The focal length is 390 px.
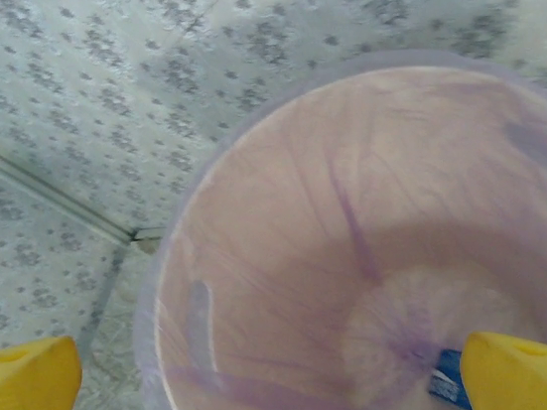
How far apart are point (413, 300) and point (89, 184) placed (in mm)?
583

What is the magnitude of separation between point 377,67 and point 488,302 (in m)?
0.283

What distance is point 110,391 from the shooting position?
63.6cm

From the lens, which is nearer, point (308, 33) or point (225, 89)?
point (308, 33)

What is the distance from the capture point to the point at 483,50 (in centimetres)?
33.8

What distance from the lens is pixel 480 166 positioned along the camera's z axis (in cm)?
28.6

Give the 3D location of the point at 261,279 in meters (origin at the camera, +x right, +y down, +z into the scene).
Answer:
(-0.011, 0.068, 0.356)

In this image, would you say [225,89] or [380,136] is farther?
[225,89]

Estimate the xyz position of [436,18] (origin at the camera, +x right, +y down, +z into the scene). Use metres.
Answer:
(0.135, -0.155, 0.322)

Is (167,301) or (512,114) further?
(167,301)

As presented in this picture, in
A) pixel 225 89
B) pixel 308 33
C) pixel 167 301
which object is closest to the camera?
pixel 167 301

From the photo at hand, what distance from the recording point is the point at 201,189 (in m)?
0.302

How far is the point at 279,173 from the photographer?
0.339 metres

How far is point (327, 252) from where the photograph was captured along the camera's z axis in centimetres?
42.0

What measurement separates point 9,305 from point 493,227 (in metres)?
0.738

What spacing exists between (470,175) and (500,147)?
0.197 ft

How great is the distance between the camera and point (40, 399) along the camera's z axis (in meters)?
0.079

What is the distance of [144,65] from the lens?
1.396ft

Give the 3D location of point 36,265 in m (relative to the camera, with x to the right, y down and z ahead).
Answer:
(-0.437, 0.111, 0.700)

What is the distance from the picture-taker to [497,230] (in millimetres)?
340

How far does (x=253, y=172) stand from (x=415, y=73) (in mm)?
143

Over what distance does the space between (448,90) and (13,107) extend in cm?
56.6

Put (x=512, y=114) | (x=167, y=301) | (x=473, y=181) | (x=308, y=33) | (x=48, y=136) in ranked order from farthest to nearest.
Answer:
(x=48, y=136) > (x=308, y=33) > (x=473, y=181) > (x=167, y=301) > (x=512, y=114)
